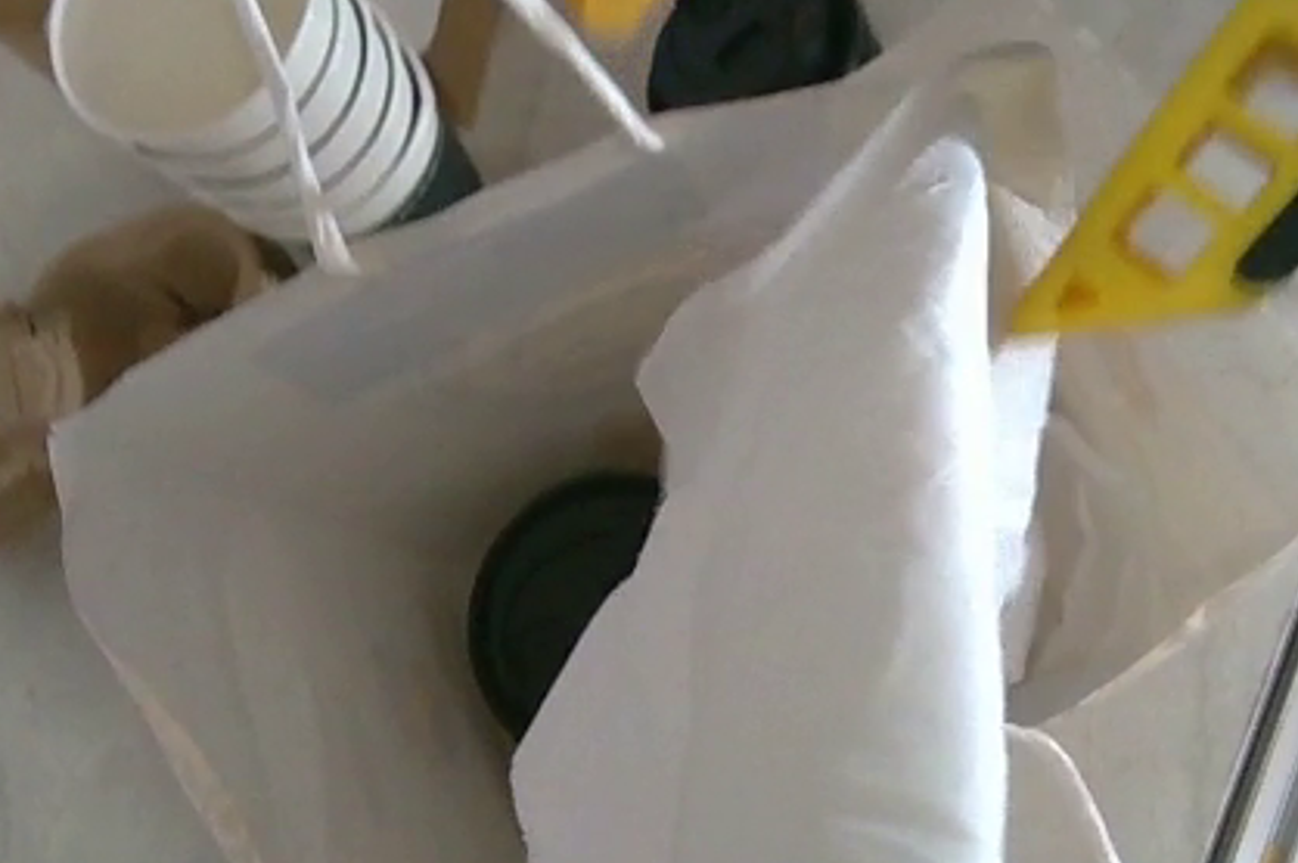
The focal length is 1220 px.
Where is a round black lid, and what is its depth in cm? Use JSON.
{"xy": [560, 560], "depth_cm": 34.5}
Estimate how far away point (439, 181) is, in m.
0.45
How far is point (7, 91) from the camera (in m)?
0.58
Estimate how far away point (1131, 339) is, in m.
0.26
